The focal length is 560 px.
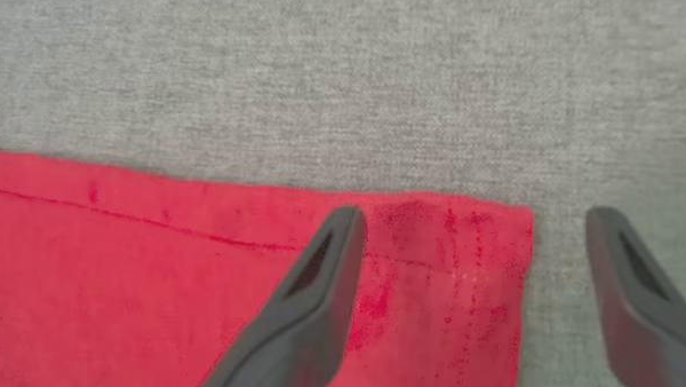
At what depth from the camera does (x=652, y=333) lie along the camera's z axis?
7.1cm

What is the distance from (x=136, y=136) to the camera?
16.2 centimetres

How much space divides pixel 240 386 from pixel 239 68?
0.100 m

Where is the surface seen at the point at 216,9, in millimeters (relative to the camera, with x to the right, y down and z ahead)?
(-33, -49, 161)

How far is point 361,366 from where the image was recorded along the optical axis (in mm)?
129

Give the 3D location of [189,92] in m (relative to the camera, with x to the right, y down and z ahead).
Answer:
(-0.039, -0.027, 0.159)

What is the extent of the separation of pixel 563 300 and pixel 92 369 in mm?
115

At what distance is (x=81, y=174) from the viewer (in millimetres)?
163

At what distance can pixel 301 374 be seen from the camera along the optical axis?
0.079 m

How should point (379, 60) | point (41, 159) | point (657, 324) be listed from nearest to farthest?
1. point (657, 324)
2. point (379, 60)
3. point (41, 159)

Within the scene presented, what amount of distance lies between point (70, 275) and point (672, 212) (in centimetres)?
14.7

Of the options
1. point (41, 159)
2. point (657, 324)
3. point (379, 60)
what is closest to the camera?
point (657, 324)

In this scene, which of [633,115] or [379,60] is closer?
[633,115]

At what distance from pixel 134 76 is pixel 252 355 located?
112 millimetres

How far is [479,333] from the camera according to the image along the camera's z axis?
120 millimetres

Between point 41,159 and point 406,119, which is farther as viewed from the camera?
point 41,159

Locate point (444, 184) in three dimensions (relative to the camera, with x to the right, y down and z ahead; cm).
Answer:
(2.3, -0.2, 12.9)

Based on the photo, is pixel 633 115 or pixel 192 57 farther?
pixel 192 57

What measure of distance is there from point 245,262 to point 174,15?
0.240 feet

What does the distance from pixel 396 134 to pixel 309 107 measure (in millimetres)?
24

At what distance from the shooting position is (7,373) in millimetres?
162

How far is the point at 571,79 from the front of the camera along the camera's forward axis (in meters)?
0.123

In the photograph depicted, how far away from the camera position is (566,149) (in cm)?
12.0
